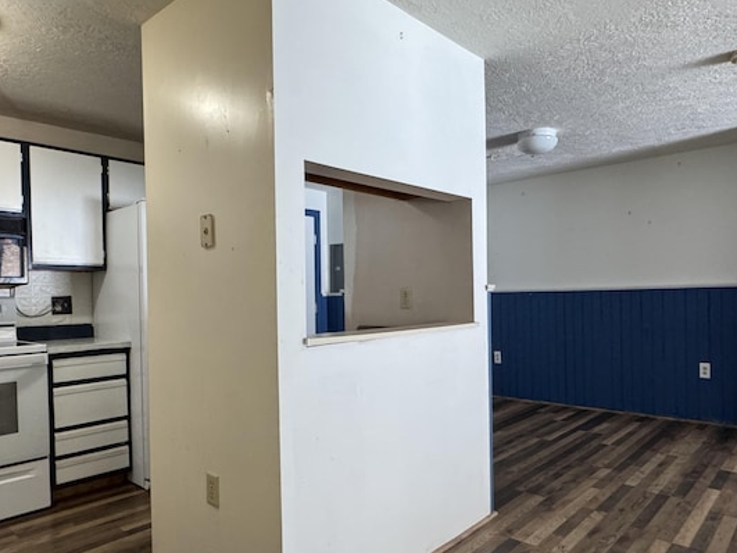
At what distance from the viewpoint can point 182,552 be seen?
6.69 ft

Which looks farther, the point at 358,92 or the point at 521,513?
the point at 521,513

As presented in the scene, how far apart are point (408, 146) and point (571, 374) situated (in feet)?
11.7

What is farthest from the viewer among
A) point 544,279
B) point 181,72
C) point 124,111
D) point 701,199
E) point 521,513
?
point 544,279

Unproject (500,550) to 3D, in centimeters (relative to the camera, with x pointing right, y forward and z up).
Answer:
(56, 227, -116)

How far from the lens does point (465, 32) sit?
2.34 meters

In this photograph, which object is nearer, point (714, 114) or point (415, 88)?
point (415, 88)

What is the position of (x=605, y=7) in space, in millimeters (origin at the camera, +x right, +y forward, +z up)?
(921, 2163, 1041)

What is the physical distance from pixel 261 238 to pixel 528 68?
1.80 meters

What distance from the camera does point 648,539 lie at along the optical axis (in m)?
2.33

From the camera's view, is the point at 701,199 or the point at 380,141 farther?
the point at 701,199

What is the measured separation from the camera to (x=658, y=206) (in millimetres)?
4577

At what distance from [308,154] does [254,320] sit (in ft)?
1.84

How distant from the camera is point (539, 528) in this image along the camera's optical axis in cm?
247

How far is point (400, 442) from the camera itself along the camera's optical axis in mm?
2093

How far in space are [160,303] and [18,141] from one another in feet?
5.84

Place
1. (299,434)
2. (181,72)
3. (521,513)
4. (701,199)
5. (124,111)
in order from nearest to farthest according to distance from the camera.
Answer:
(299,434), (181,72), (521,513), (124,111), (701,199)

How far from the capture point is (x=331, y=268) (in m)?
5.86

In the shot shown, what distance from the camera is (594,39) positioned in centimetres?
245

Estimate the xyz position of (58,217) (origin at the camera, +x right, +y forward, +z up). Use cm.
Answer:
(-184, 323, 35)

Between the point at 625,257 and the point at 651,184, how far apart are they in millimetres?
642

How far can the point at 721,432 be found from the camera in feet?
13.1

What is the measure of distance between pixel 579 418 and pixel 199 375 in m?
3.57
